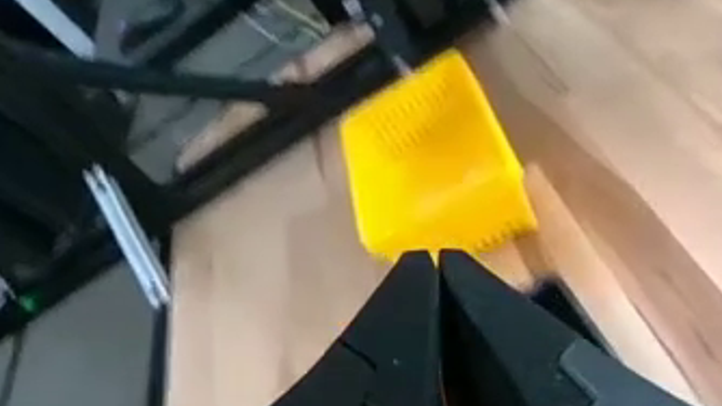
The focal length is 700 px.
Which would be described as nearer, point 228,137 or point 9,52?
point 9,52

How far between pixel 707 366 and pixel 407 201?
228 mm

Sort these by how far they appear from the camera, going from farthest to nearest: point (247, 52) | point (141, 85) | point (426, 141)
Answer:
point (247, 52) → point (141, 85) → point (426, 141)

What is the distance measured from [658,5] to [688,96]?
0.386 ft

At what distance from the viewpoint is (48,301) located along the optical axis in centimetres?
81.8

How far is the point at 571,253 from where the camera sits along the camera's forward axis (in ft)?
1.528

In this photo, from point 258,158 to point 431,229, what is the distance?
0.339m

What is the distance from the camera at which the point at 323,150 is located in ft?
2.350

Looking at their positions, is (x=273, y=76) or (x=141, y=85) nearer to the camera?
(x=141, y=85)

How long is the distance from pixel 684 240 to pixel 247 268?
38.6 centimetres

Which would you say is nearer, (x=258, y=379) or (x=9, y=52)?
(x=258, y=379)

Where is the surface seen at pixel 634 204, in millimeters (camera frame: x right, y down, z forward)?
(181, 0, 462)

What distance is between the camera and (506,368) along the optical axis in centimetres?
6.9

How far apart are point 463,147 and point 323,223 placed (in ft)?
0.525

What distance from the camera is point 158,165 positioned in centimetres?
78.0

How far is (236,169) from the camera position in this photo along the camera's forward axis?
0.769 metres

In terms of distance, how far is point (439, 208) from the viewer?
0.459 metres

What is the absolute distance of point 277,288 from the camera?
0.618 meters

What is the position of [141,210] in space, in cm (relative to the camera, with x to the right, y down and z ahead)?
(-23.7, 0.7, 76.1)

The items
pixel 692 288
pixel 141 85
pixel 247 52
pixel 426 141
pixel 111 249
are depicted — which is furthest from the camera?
pixel 247 52

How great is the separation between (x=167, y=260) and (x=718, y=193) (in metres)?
0.539

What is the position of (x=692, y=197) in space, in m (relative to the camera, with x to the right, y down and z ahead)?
(0.209, -0.004, 0.439)

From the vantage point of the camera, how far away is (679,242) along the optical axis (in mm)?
425
